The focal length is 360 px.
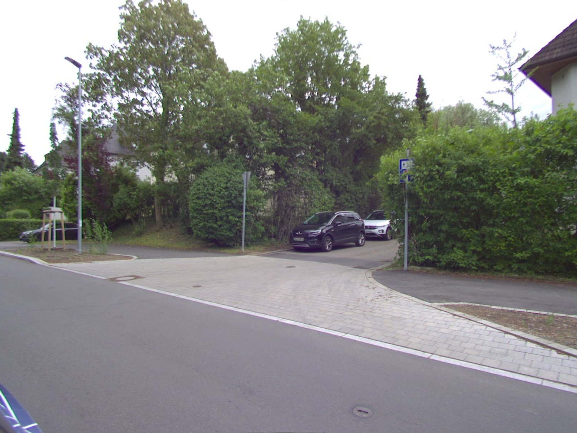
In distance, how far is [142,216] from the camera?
2617cm

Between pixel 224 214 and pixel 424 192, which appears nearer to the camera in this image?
pixel 424 192

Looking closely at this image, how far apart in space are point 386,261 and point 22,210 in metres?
32.3

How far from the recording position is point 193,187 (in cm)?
1815

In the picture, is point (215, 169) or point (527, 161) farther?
point (215, 169)

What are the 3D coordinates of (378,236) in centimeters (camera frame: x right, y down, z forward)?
(465, 102, 1855)

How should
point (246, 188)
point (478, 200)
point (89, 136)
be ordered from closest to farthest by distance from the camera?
point (478, 200), point (246, 188), point (89, 136)

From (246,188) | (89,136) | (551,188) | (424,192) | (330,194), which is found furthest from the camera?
(89,136)

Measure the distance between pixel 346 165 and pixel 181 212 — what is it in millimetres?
9317

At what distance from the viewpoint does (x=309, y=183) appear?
56.9ft

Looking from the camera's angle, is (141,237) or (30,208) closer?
(141,237)

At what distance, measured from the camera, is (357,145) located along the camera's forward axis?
22253 mm

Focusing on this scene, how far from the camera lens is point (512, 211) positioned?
26.0 ft

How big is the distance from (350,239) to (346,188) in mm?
4791

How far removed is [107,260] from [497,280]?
12455 millimetres

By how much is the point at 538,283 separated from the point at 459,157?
3.29 metres

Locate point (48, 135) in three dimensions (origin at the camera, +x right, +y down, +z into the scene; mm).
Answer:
(-10811, -3562, 16097)

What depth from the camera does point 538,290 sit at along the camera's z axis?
677 cm

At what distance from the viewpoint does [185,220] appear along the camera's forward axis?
19145 mm

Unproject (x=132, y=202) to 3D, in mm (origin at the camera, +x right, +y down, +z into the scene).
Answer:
(-9279, -787, 21292)

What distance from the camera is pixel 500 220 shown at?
320 inches

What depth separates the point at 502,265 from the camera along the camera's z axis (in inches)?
343

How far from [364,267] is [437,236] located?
255 cm
